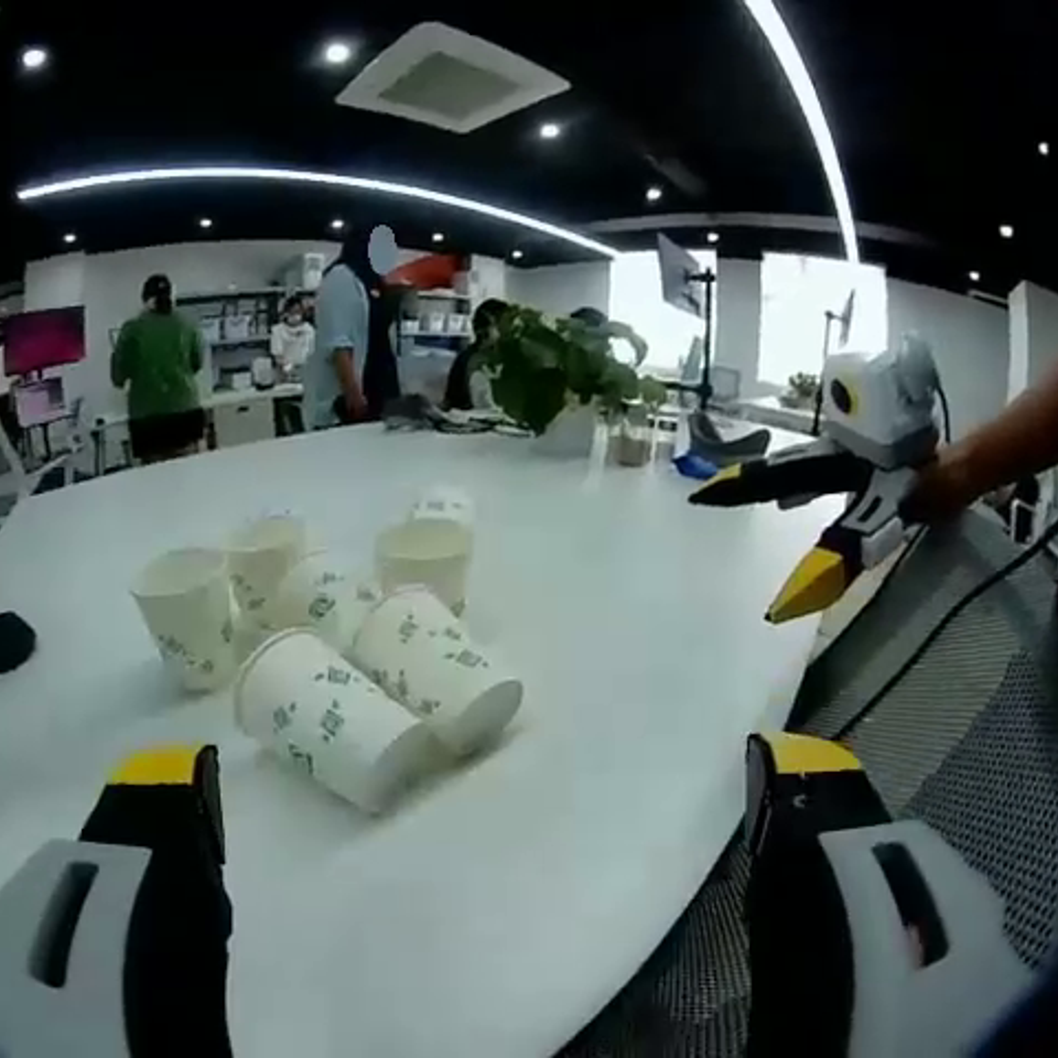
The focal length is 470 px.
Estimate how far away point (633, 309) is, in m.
5.266
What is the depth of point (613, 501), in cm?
66.5
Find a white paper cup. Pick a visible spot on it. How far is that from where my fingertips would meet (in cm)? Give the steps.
Where the fingertips would meet: at (470, 708), depth ≈ 12.4 cm
White paper cup: at (413, 649), depth ≈ 23.7 cm
Forward = object depth - fingertip depth = 23.7 - 12.4 = 11.3 cm
Right of the fingertips ≈ -3.2 cm
Down from the fingertips ≈ 1.2 cm
Straight-line distance = sqrt(forward^2 + right^2 + down^2) = sqrt(11.3^2 + (-3.2)^2 + 1.2^2) = 11.8 cm
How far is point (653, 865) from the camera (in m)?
0.165
